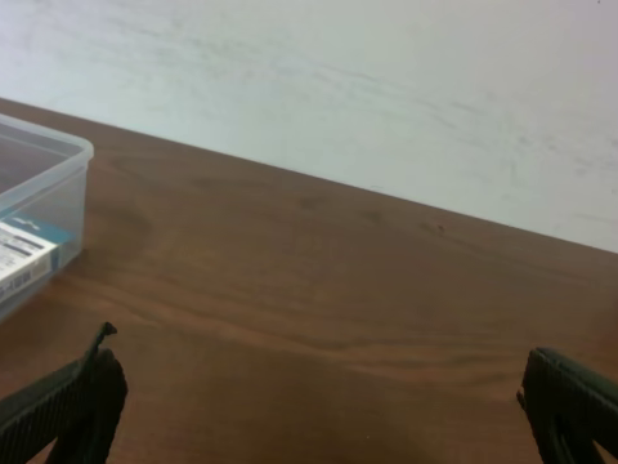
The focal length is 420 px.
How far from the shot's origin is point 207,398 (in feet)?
0.900

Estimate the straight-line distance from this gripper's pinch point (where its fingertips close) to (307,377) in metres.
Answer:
0.224

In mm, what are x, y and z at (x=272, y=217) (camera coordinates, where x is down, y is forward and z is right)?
(-17, 488, -42)

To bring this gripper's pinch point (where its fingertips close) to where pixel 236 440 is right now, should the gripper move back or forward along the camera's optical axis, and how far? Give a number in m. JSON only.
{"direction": "forward", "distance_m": 0.160}

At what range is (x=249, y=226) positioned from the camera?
462 mm

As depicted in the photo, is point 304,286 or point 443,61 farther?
point 443,61

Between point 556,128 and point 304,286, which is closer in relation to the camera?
point 304,286

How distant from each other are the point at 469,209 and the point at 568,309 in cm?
20.0

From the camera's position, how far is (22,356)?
27.0cm

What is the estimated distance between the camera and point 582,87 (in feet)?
1.698

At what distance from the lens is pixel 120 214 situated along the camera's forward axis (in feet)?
1.396

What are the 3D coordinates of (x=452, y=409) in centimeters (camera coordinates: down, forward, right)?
(13.4, 31.2, 10.8)

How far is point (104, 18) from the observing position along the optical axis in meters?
0.525

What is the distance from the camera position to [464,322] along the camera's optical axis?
0.403 meters

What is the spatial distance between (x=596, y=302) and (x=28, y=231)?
1.971ft

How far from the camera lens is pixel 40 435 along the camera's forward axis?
7.0cm

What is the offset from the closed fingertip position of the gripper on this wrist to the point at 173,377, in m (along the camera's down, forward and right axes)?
(0.063, 0.187, -0.093)

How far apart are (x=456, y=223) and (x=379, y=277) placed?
21.3 cm

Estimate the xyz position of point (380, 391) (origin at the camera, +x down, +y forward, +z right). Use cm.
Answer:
(11.9, 31.2, 5.4)

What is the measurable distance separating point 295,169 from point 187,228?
0.221m

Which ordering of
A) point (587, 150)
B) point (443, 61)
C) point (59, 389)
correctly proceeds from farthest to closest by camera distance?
point (587, 150)
point (443, 61)
point (59, 389)

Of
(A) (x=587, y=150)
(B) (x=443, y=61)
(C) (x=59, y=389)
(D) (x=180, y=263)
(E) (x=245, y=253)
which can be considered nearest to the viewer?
(C) (x=59, y=389)

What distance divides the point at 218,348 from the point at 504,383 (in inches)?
9.35

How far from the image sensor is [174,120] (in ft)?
1.915

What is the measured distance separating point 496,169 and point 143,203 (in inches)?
18.22

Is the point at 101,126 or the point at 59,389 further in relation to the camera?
the point at 101,126

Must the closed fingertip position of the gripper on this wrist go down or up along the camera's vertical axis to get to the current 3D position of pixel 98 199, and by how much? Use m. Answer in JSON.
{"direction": "up", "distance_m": 0.069}
